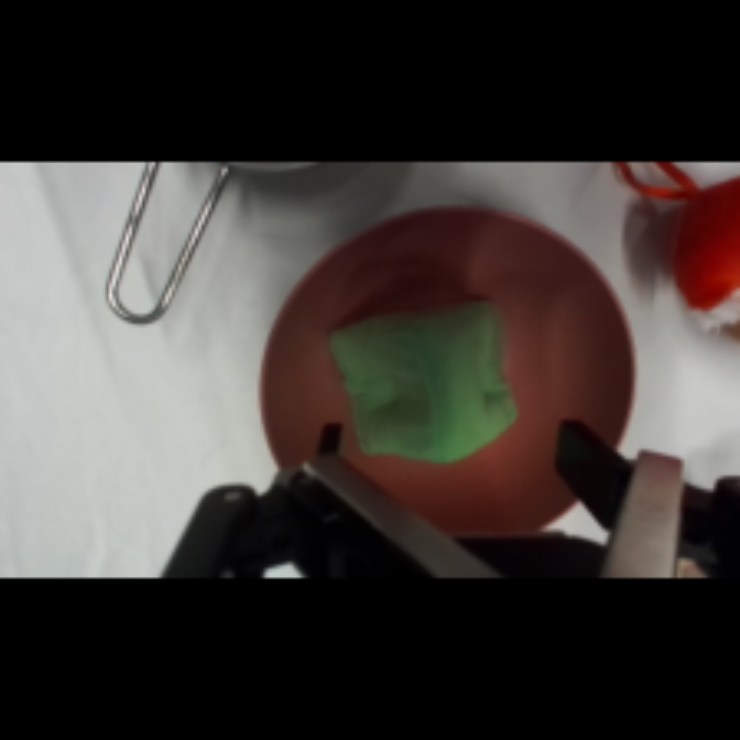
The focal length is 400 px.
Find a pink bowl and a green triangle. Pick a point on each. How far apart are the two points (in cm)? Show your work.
Pink bowl: pixel (569, 305), depth ~ 19.5 cm
Green triangle: pixel (427, 384), depth ~ 20.5 cm
Offset across the image ~ 7.9 cm
Depth offset = 20.5 - 19.5 = 1.0 cm
Distance = sqrt(offset across the image**2 + depth offset**2) = sqrt(7.9**2 + 1.0**2) = 8.0 cm
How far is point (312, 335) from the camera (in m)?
0.21
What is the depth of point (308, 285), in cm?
17.2
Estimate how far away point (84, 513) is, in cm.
27.0
